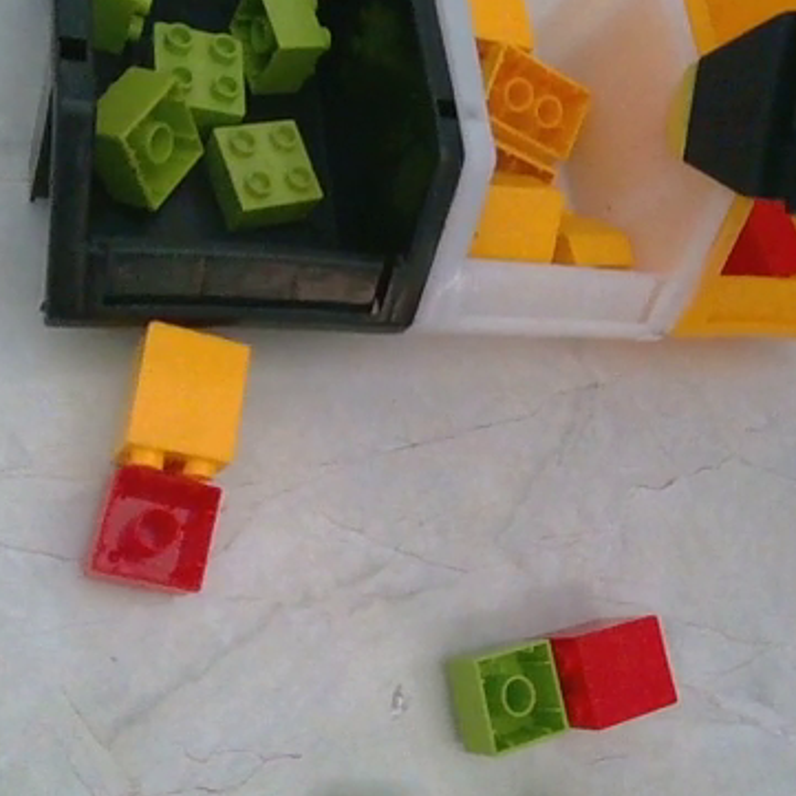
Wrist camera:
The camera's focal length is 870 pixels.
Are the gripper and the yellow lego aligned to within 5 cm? No
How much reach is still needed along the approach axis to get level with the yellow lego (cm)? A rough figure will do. 16
